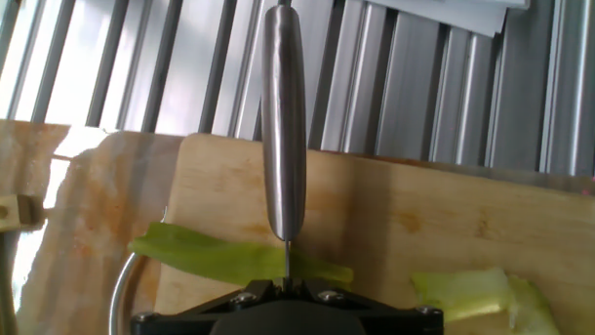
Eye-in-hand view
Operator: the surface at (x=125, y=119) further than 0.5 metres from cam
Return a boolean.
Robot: false
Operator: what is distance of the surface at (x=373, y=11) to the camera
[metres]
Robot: about 0.328 metres
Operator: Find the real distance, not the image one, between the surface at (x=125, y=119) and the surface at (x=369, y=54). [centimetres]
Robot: about 18.4 centimetres
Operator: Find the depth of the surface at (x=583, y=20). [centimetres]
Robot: about 32.7 centimetres
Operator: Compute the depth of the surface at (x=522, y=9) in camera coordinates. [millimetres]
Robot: about 328 millimetres
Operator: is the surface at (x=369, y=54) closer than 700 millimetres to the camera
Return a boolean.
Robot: true
